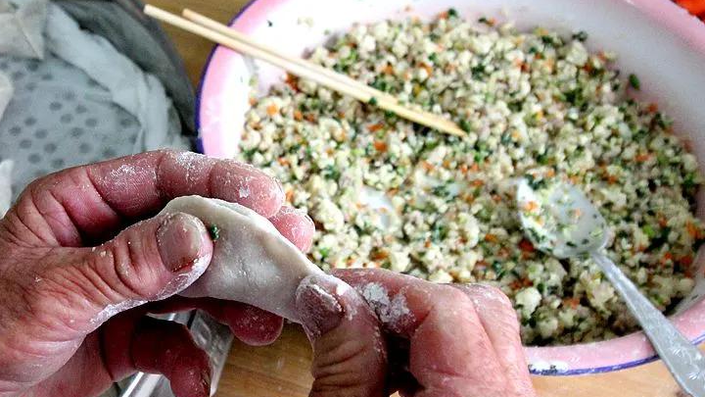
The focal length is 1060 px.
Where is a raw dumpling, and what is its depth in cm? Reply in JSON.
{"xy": [247, 257], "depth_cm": 40.7}
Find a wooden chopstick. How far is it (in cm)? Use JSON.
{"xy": [305, 71], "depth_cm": 62.4}
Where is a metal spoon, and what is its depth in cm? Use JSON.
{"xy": [589, 236], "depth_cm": 57.3}
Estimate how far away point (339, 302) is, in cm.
38.2
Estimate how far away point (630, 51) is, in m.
0.63
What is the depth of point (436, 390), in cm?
35.3
